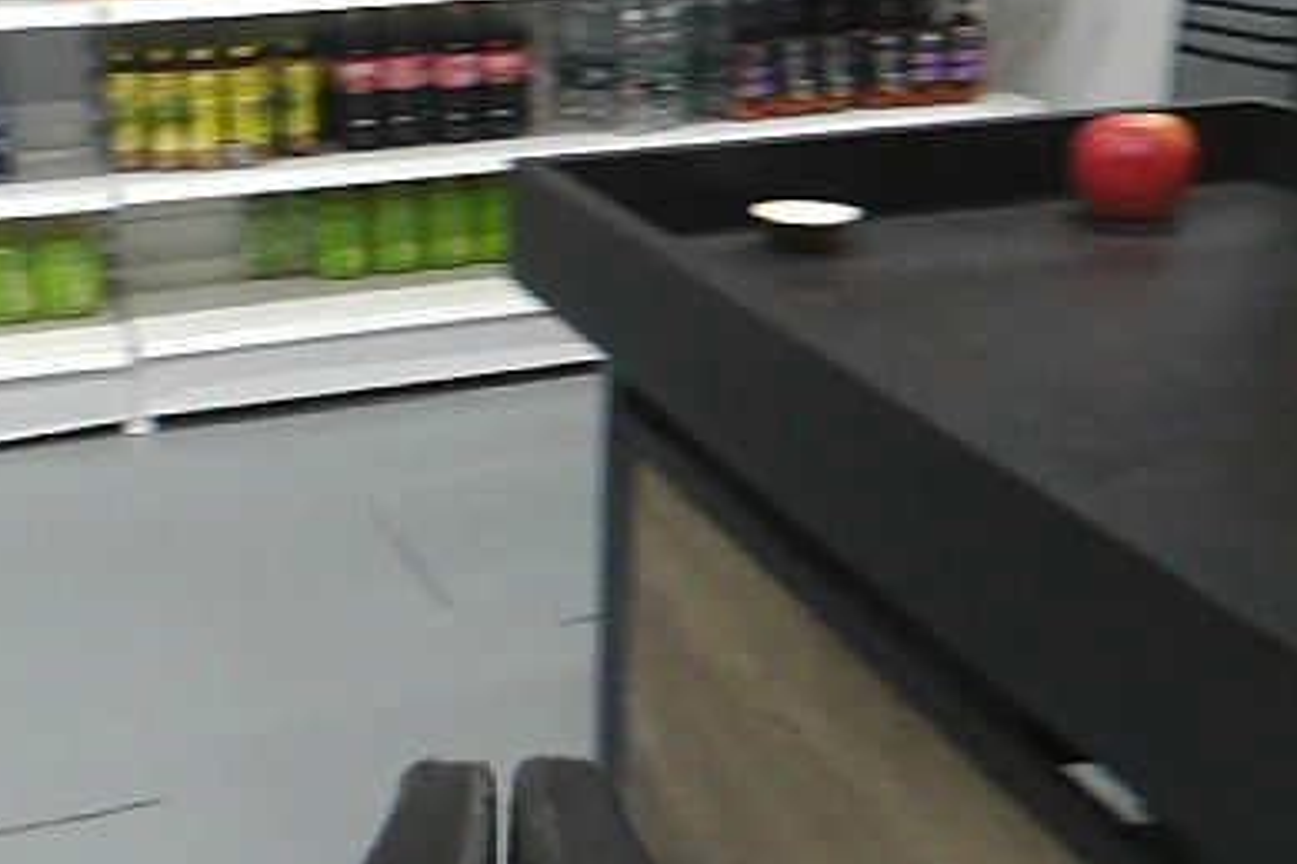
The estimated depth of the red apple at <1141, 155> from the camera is 1.35m.
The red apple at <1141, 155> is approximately 0.10m in width.
